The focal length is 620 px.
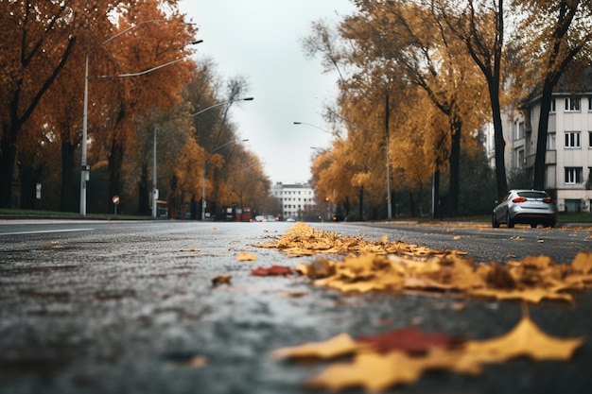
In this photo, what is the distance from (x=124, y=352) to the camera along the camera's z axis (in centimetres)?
152

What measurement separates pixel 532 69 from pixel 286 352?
25.3m

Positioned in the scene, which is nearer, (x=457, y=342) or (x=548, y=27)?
(x=457, y=342)

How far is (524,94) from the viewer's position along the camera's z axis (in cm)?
2891

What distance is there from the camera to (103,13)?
27.6 m

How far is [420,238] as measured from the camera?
34.8 feet

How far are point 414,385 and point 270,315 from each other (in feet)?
3.09

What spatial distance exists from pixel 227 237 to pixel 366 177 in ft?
139

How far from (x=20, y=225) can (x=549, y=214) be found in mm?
16458

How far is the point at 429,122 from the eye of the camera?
112 feet

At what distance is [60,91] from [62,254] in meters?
25.9

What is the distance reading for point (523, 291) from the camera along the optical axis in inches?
98.7

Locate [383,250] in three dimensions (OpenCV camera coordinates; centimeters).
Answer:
(80, 49, 565)

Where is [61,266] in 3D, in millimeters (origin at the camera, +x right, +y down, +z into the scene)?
(-1567, 469, 4141)

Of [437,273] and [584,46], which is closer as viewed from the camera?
[437,273]

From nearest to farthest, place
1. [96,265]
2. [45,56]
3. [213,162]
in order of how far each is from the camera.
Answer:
[96,265]
[45,56]
[213,162]

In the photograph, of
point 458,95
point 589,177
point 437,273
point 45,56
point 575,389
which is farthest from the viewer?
point 589,177

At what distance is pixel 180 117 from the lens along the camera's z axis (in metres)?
46.0

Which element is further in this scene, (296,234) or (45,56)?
(45,56)

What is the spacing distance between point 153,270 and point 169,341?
2228 millimetres

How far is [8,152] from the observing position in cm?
2647

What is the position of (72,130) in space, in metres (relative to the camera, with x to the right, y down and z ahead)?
(-12.36, -3.66, 34.19)

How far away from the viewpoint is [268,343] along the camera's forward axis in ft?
5.30
